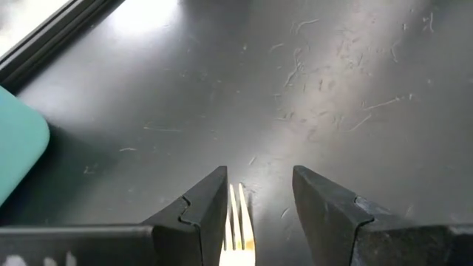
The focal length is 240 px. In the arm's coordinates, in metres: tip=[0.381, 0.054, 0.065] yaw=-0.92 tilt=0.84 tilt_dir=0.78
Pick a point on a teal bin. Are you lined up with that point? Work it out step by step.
Teal bin: at (24, 125)
Going straight down, the gripper lands at: (267, 206)
Offset right in the image: about -0.194 m
Offset up in the image: about 0.065 m
Image right, in the arm's axes = (cos(yaw), sin(yaw)) = (cos(-0.92), sin(-0.92)) = (0.606, -0.796)
Image up, in the arm's axes = (-sin(yaw), cos(yaw)) = (0.796, 0.606)
Move = offset right * image right + offset up * image up = -0.194 * (0.606, -0.796) + 0.065 * (0.796, 0.606) = (-0.066, 0.194) m
New position = tip + move = (0.381, 0.054) + (-0.066, 0.194) = (0.315, 0.248) m
Distance to move = sqrt((-0.066)^2 + 0.194^2) = 0.205 m
Lined up (within 0.02 m)? 0.205 >= 0.02, so no
